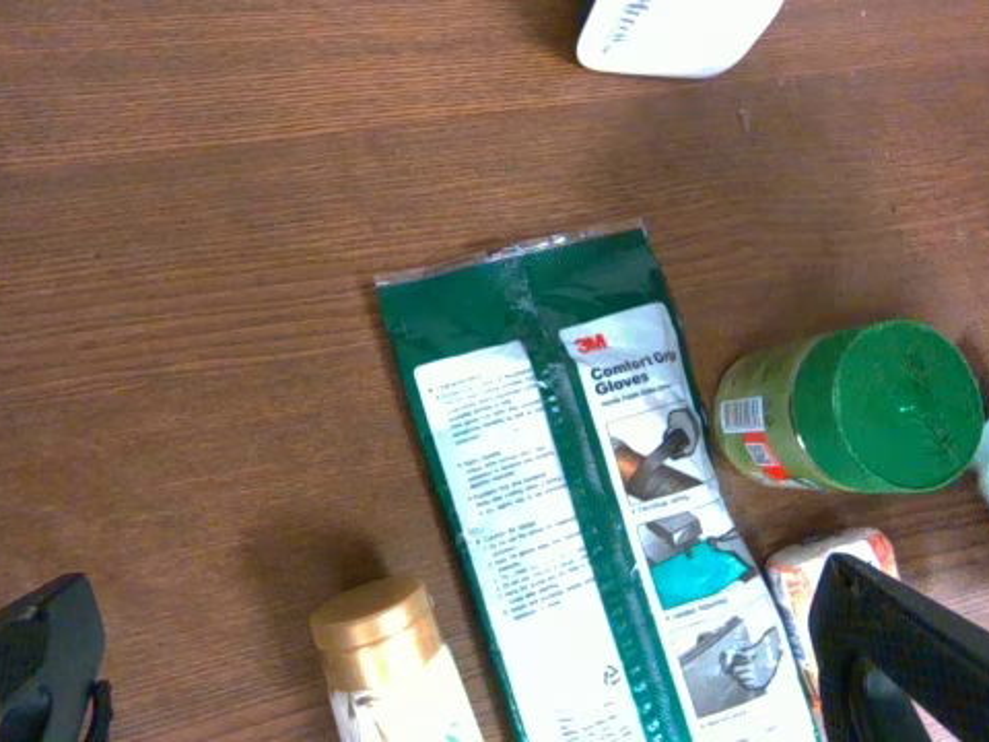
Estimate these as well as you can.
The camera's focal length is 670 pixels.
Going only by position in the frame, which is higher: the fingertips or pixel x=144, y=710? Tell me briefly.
The fingertips are higher in the frame.
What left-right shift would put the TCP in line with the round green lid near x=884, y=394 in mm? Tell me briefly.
Estimate: 169 mm right.
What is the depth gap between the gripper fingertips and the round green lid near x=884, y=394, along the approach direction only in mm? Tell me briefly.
Looks like 152 mm.
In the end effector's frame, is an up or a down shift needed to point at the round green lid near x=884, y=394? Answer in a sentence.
It's down.
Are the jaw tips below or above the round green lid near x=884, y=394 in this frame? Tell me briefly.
In the frame, the jaw tips are below the round green lid near x=884, y=394.
